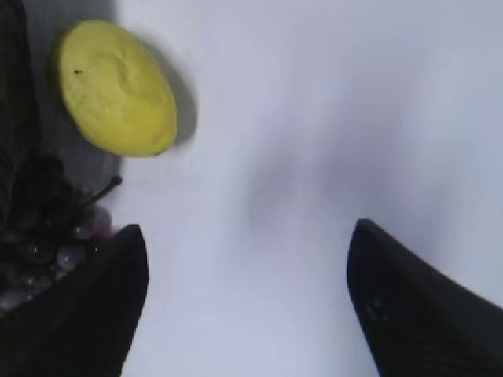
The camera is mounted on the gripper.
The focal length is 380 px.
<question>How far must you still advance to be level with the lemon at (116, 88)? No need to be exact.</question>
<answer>Around 4 in to go.</answer>
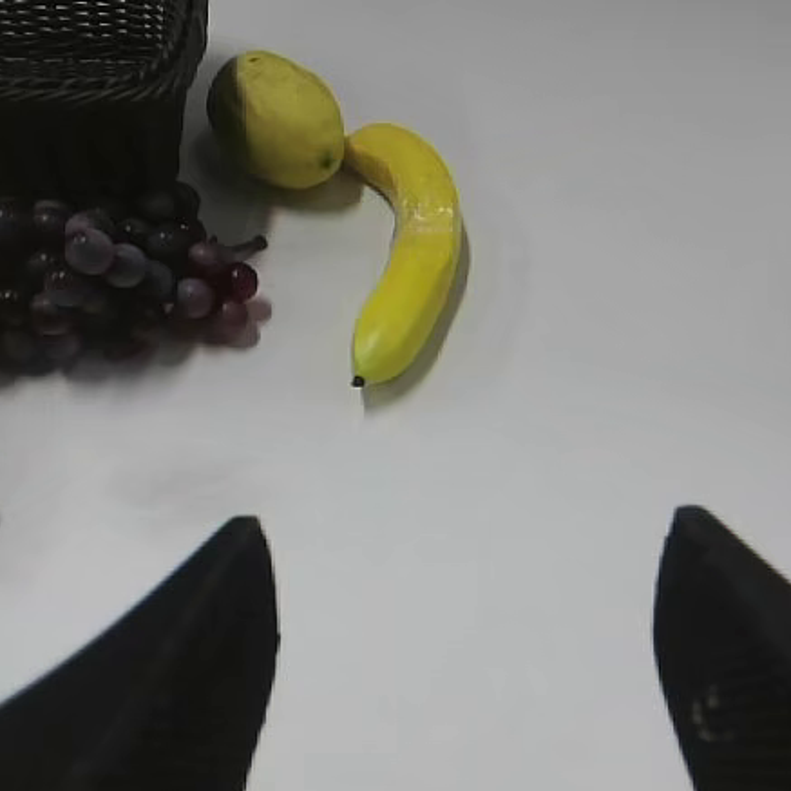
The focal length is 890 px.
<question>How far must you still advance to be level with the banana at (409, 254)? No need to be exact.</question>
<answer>Around 13 in to go.</answer>
